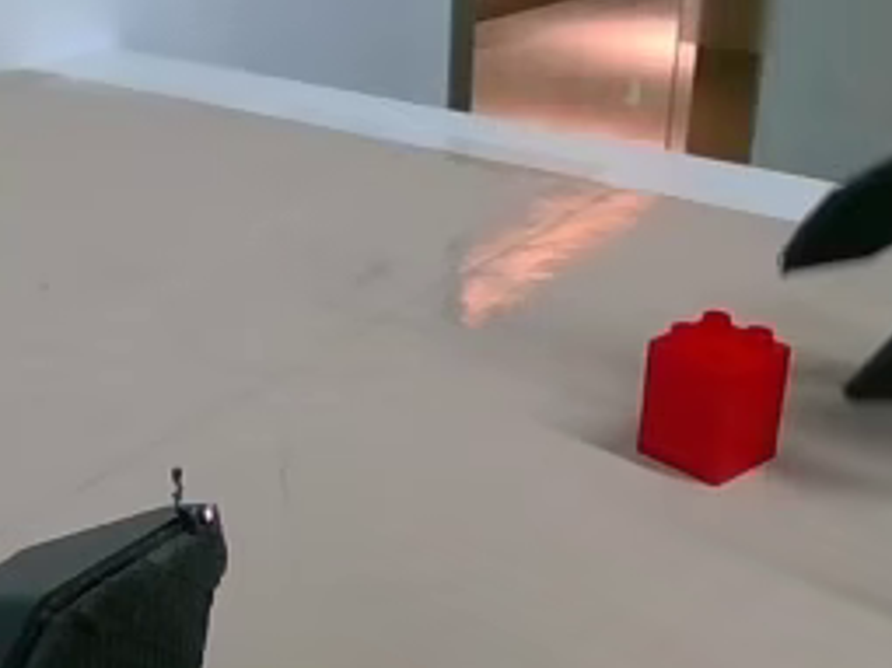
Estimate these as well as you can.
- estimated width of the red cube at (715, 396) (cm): 4
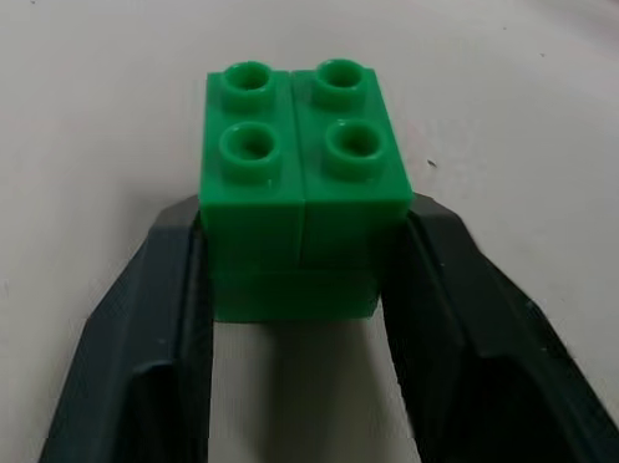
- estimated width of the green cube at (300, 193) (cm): 3
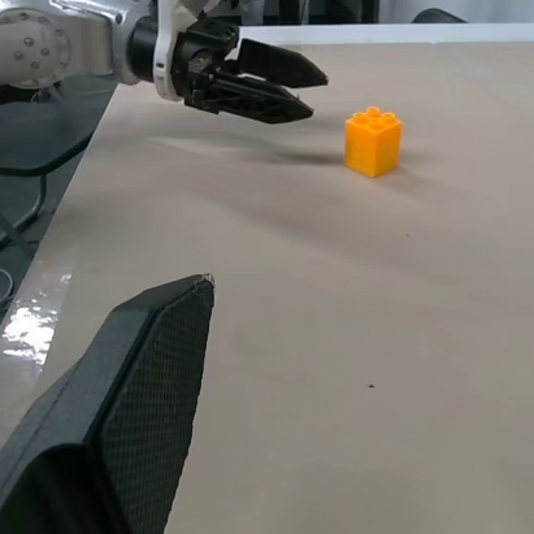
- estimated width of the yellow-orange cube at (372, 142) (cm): 4
